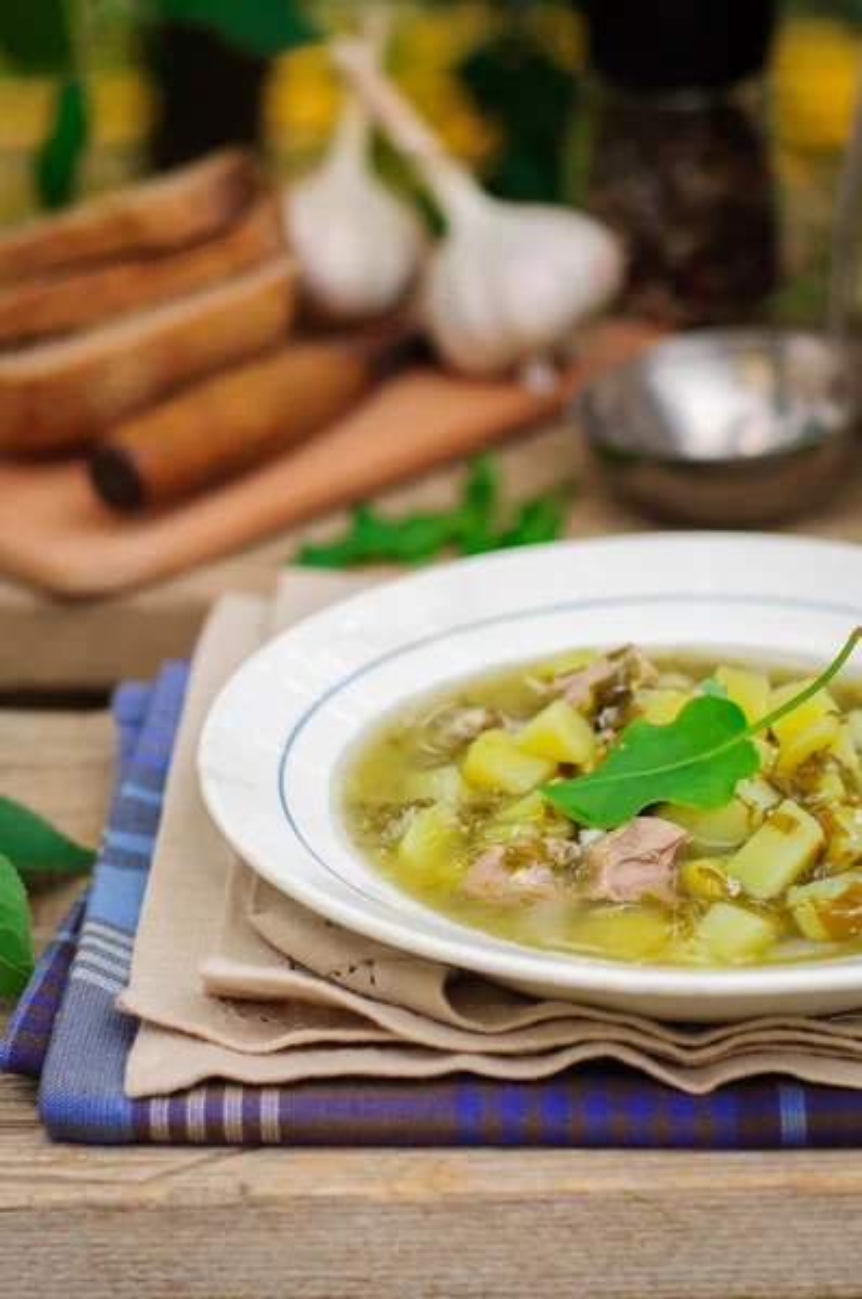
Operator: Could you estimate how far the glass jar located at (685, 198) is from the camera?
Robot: 1114mm
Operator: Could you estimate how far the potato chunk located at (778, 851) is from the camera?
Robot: 692mm
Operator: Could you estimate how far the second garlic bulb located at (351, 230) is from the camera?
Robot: 1087mm
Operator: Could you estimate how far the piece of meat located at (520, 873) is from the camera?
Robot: 691mm
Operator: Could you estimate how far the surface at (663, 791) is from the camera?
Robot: 695mm
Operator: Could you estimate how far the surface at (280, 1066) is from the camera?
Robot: 676mm
